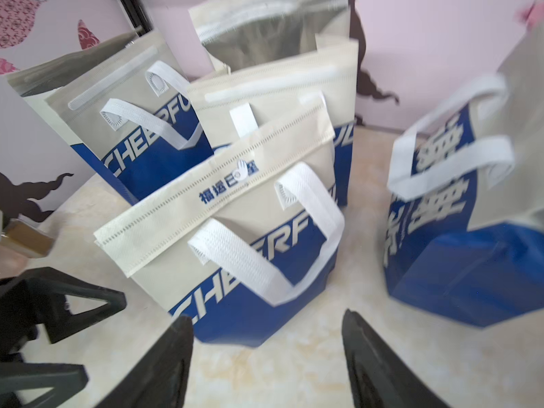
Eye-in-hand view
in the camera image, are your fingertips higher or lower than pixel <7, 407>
The fingertips are higher in the camera image.
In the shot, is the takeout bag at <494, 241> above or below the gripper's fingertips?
The takeout bag at <494, 241> appears above the gripper's fingertips in the shot.
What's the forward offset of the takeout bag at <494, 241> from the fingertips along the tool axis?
Roughly 0.093 metres.
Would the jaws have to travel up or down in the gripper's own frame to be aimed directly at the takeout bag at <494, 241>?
You'd move down.
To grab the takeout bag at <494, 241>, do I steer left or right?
Looks like right.
